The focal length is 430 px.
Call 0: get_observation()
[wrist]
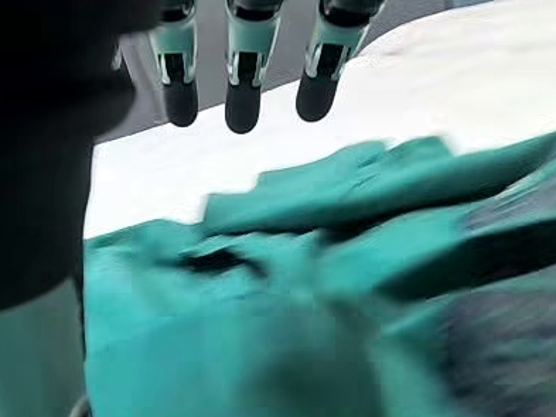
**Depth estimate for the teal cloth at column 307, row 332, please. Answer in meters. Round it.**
0.16 m.

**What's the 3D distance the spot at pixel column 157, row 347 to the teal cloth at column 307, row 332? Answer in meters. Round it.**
0.06 m.

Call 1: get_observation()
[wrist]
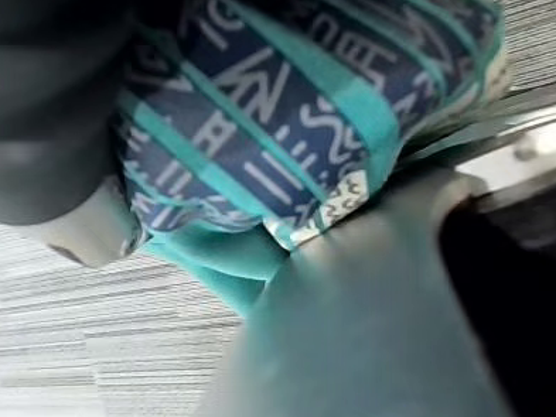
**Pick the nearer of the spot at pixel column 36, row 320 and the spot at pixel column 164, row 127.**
The spot at pixel column 164, row 127.

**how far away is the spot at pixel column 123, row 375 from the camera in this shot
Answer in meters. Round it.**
0.78 m.

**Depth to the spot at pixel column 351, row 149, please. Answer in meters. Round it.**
0.07 m.

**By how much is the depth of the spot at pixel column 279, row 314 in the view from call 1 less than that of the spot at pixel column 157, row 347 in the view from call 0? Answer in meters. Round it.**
0.07 m.

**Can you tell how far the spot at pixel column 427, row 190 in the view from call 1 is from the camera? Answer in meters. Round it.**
0.09 m.

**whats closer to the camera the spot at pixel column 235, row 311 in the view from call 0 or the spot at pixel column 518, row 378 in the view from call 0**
The spot at pixel column 518, row 378 in the view from call 0.

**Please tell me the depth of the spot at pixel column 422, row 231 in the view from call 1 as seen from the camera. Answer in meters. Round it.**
0.08 m.

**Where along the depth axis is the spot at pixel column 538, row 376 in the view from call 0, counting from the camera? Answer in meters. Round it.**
0.13 m.

